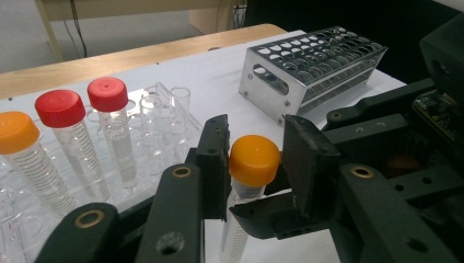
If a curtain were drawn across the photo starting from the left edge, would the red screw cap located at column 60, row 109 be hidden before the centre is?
yes
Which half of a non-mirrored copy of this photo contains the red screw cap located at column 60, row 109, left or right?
left
